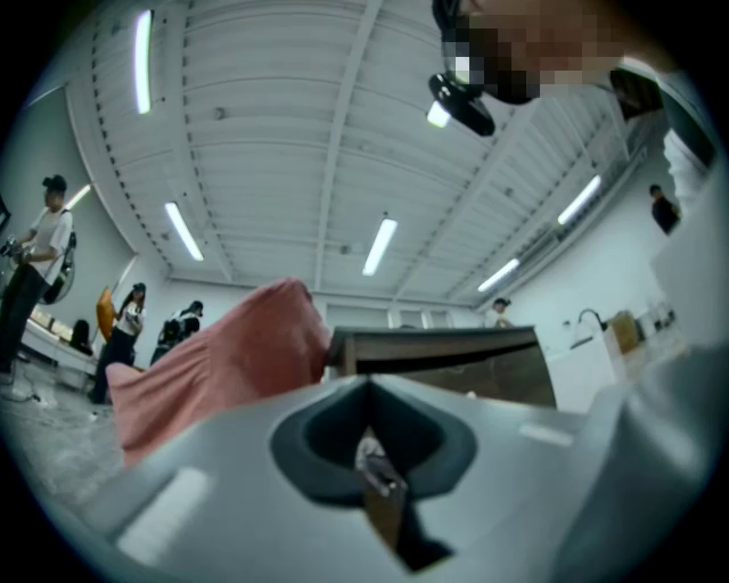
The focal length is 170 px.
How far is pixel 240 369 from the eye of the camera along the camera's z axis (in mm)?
280

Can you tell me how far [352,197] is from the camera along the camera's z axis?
2.15 metres

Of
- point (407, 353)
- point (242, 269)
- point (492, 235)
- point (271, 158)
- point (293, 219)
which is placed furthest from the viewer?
point (242, 269)

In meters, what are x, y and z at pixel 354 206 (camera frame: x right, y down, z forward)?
(-0.154, -1.208, 2.266)

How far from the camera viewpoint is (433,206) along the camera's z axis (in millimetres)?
2312

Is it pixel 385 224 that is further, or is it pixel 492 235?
pixel 492 235

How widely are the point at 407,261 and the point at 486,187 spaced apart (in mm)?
1918

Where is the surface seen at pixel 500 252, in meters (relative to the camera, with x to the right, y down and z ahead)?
(2.899, -0.852, 3.067)

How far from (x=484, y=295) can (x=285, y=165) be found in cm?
563.7

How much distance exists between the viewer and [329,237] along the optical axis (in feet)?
8.93

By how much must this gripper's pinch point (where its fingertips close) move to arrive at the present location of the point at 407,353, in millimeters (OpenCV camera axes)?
(81, 79, 237)

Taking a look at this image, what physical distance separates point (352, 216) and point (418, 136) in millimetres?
1382

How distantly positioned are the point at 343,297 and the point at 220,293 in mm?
2781

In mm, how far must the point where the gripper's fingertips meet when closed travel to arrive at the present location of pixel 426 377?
279

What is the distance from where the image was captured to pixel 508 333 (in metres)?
0.47

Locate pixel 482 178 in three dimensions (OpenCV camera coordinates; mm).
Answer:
(1528, -1492, 1736)

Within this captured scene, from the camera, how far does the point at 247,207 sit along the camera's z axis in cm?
204.1

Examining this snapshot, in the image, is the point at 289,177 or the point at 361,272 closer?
the point at 289,177

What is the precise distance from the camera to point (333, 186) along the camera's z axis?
1979 mm

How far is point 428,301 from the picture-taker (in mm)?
4504

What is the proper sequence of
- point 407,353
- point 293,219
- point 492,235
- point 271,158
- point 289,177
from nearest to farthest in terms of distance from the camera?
point 407,353, point 271,158, point 289,177, point 293,219, point 492,235

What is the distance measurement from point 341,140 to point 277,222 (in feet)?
4.90

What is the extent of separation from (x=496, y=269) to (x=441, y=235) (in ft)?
6.68

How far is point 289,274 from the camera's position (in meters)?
3.45

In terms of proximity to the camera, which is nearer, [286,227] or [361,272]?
[286,227]

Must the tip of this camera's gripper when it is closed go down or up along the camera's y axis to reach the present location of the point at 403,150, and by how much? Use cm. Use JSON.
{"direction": "up", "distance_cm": 170.1}

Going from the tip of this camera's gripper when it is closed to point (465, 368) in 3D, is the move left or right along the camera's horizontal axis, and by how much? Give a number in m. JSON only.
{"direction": "right", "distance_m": 0.236}
